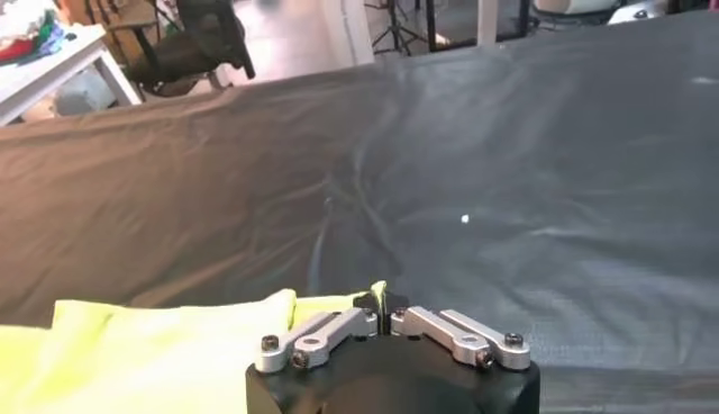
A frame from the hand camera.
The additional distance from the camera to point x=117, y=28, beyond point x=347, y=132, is 1.16 metres.
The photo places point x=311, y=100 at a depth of 0.45 metres.
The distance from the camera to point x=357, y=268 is 0.26 metres.
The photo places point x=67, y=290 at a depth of 0.30 metres.
